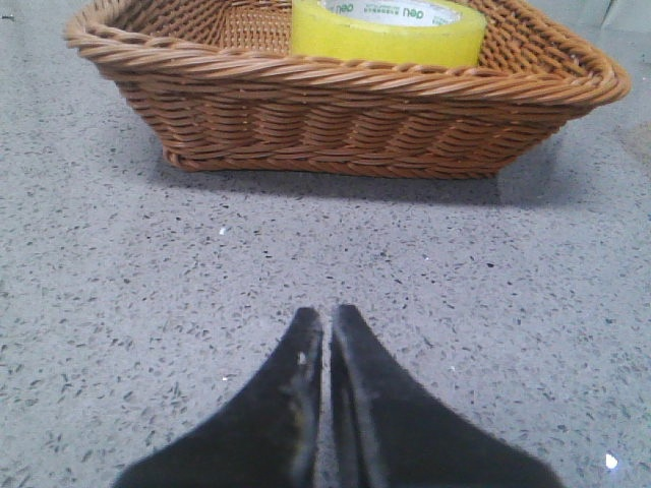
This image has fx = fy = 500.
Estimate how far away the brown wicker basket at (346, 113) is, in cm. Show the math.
Physical size ~ 21.1 cm
Opposite edges: (119, 88), (629, 88)
Apparent size = 629 - 119 = 510 px
Depth = focal length * physical size / apparent size = 500 * 21.1 / 510 = 20.7 cm
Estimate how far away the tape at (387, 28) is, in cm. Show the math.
Physical size ~ 10.5 cm
Opposite edges: (291, 23), (483, 36)
Apparent size = sqrt((483 - 291)**2 + (36 - 23)**2) = 192 px
Depth = focal length * physical size / apparent size = 500 * 10.5 / 192 = 27.3 cm
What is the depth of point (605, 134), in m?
0.336
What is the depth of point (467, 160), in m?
0.247
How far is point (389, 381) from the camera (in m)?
0.078
